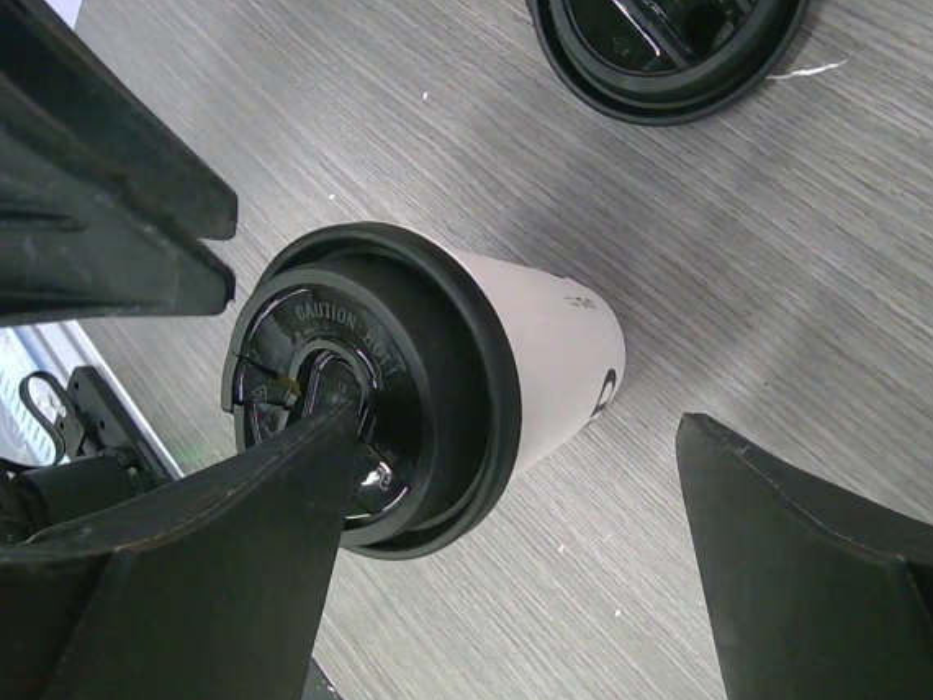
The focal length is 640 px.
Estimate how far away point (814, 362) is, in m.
0.218
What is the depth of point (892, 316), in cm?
20.5
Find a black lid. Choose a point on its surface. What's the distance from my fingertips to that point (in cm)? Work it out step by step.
Where the fingertips would meet: at (514, 428), depth ≈ 14.9 cm
Black lid: at (660, 41), depth ≈ 19.6 cm
Ahead = object depth − fingertip depth = 19.6 − 14.9 = 4.7 cm
Right of the fingertips ≈ 4.4 cm
Down from the fingertips ≈ -11.3 cm
Total distance = √(ahead² + right² + down²) = √(4.7² + 4.4² + (-11.3)²) = 13.0 cm
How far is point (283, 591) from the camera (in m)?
0.106
